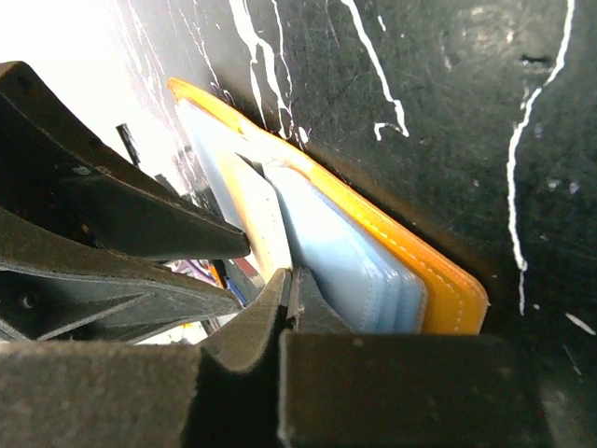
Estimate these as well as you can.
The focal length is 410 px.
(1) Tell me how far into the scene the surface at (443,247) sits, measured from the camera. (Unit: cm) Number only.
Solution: 8.2
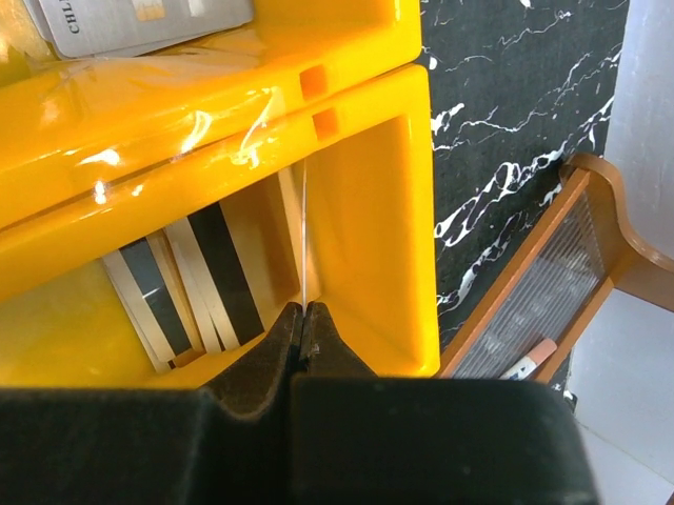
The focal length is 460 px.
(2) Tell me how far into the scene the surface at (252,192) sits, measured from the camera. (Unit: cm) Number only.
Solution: 17.5
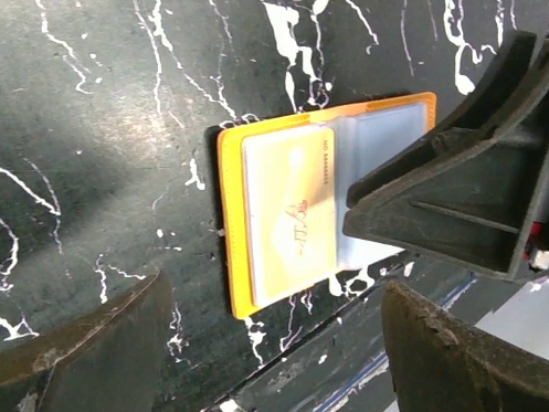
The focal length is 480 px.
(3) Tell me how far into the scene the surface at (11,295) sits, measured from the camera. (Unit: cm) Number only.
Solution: 19.1
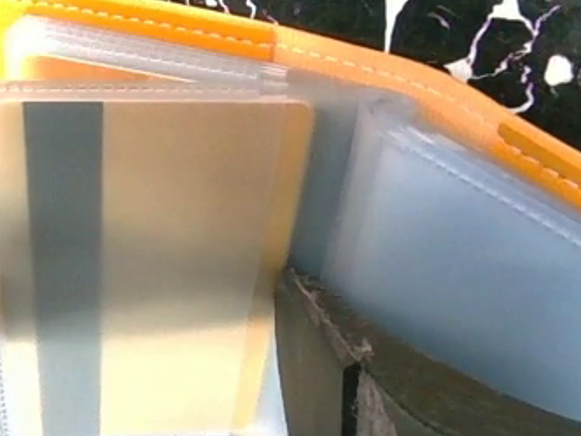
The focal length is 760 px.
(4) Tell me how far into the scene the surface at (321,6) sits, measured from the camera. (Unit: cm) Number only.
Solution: 12.6
